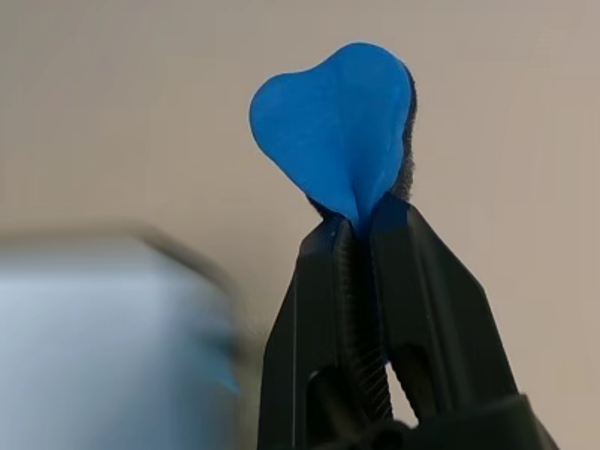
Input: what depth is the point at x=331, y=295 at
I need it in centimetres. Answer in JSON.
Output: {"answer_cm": 9.8}
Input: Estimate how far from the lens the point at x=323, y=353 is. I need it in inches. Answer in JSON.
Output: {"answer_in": 3.5}
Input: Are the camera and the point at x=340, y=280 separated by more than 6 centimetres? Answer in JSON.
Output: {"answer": true}
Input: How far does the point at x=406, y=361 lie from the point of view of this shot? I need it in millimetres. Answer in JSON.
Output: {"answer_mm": 86}
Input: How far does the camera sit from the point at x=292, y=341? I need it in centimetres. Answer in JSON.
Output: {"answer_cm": 9.5}
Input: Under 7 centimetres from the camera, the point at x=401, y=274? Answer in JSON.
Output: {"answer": false}
